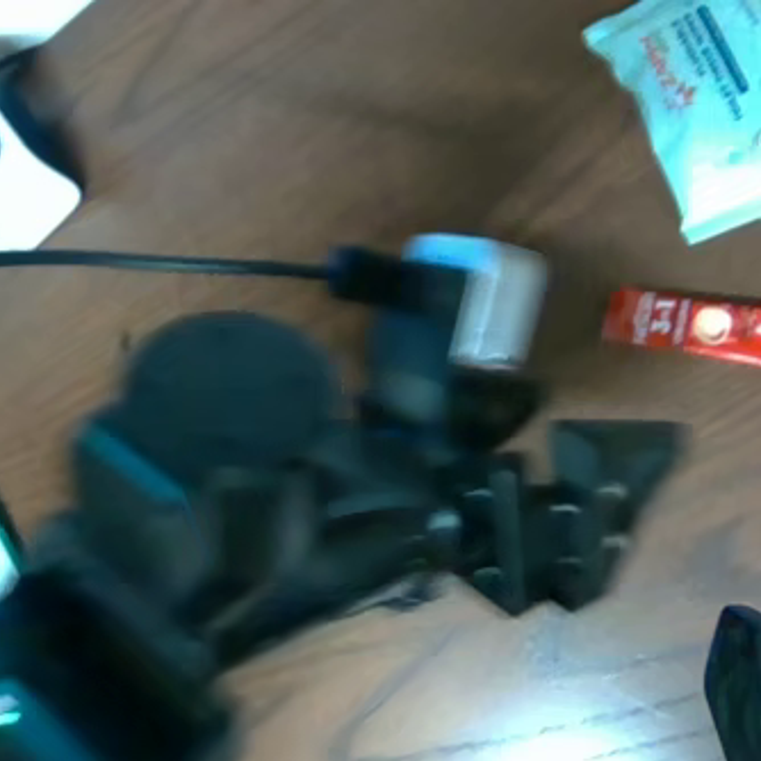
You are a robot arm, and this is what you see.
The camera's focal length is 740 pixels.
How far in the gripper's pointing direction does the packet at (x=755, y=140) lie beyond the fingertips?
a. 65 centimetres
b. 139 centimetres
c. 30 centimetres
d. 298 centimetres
c
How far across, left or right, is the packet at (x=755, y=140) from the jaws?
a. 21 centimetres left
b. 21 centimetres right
b
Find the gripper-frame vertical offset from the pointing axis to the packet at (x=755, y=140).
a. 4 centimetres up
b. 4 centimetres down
a
